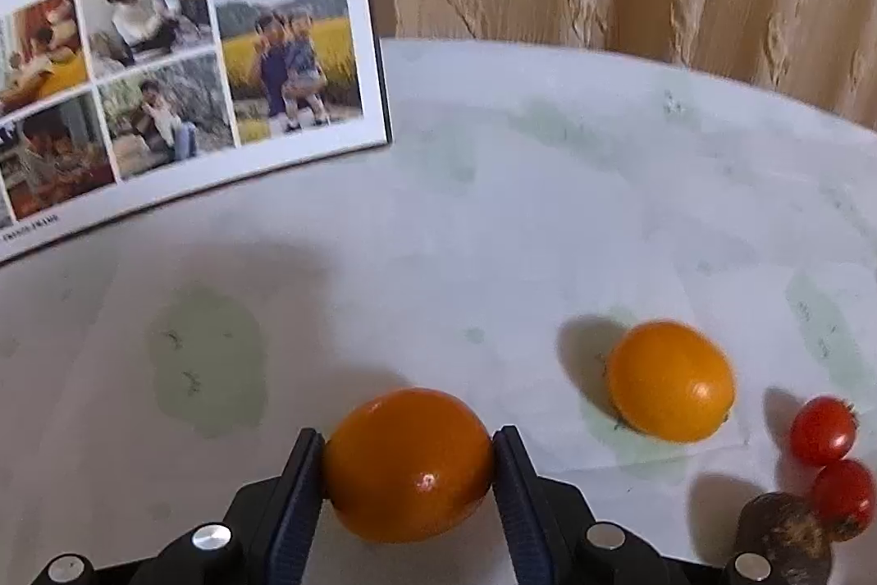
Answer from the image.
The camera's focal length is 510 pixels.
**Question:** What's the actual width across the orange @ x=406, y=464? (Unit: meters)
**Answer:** 0.039 m

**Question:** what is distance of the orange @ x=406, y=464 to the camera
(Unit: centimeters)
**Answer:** 10.6 cm

